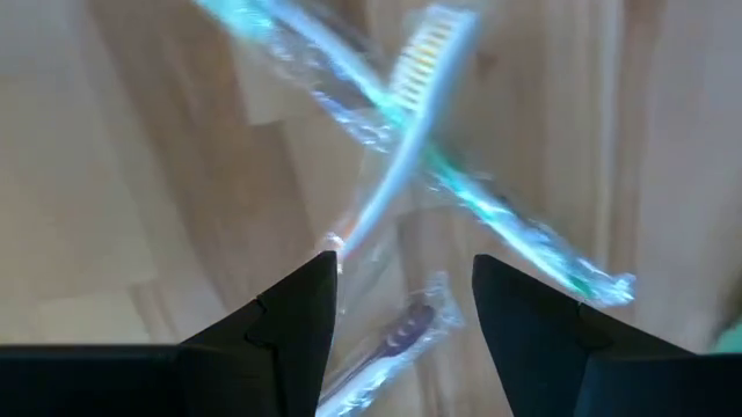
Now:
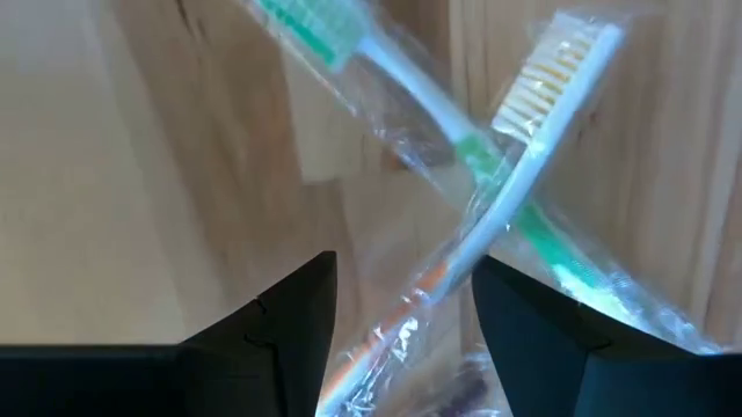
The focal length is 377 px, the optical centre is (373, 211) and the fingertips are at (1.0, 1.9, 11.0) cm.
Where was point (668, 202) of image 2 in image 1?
[564, 140]
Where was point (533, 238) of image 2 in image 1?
[442, 177]
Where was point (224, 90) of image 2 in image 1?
[176, 46]
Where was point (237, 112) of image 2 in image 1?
[188, 65]
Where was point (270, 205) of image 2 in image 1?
[224, 146]
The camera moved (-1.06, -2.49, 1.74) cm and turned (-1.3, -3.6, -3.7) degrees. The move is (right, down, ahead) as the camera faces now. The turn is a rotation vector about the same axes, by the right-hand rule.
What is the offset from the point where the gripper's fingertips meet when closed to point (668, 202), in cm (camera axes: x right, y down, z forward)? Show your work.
Same point in image 1: (564, 140)
Lens distortion: small
With the camera's turn undone = (564, 140) rotated by (1.3, 3.6, 3.7) degrees = (600, 142)
Disparity in x = 600 - 668 = -68 px
Pixels from centre = 600 - 373 = 227 px
Depth = (focal length · move right - pixels from centre · move ahead) / disparity = (377 · (-1.06) - 227 · 1.74) / (-68) = (-399.62 - 394.98) / (-68) = -794.6 / (-68) = 11.7 cm
Right of the camera = (x - centre x) · depth / focal length = (668 - 373) · 11.7 / 377 = 9.2 cm
Down from the camera = (y - centre y) · depth / focal length = (202 - 211) · 11.7 / 377 = -0.3 cm
Offset = (right, down, depth) - fingertips = (9.2, -0.3, 11.7) - (1.0, 1.9, 11.0) = (8.2, -2.2, 0.7) cm
Between the fingers? no
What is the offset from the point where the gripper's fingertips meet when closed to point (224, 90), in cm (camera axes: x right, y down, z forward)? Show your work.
Same point in image 1: (176, 46)
Lens distortion: small
With the camera's turn undone = (176, 46) rotated by (1.3, 3.6, 3.7) degrees = (214, 29)
Disparity in y = 29 - 90 = -61 px
Pixels from centre = 29 - 211 = -182 px
Depth = (focal length · move down - pixels from centre · move ahead) / disparity = (377 · (-2.49) - (-182) · 1.74) / (-61) = (-938.73 - (-316.68)) / (-61) = -622.05 / (-61) = 10.2 cm
Right of the camera = (x - centre x) · depth / focal length = (224 - 373) · 10.2 / 377 = -4.0 cm
Down from the camera = (y - centre y) · depth / focal length = (90 - 211) · 10.2 / 377 = -3.3 cm
Offset = (right, down, depth) - fingertips = (-4.0, -3.3, 10.2) - (1.0, 1.9, 11.0) = (-5.0, -5.2, -0.8) cm
Between the fingers? no
